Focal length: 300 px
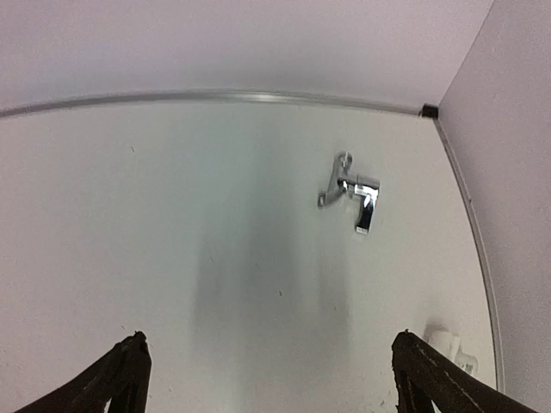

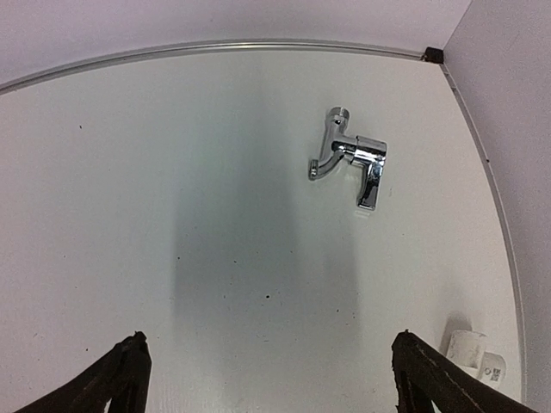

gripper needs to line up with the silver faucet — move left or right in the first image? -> Right
